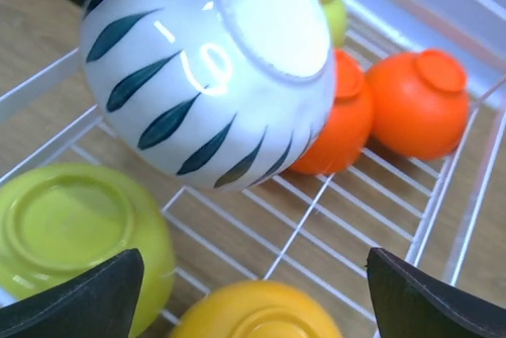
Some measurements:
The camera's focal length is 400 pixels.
- How far past the fingertips, in the pointing direction, is the white bowl at (210,73)?
- ~3.4 cm
- Does the direction the gripper faces take it within 3 cm of the white bowl at (210,73)?
- no
- Does the TCP fall short of the orange bowl at (421,103) after 30 cm along its heading?
- no
- Camera view: the orange bowl at (421,103) left or right of the gripper?
- right
